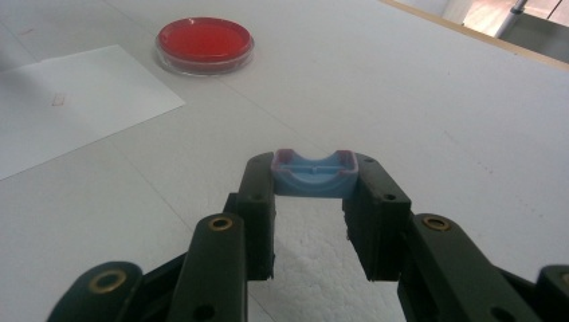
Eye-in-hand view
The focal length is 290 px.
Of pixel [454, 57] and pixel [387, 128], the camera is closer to pixel [387, 128].
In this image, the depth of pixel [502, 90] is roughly 26.7 cm.
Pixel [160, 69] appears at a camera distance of 22.9 cm.
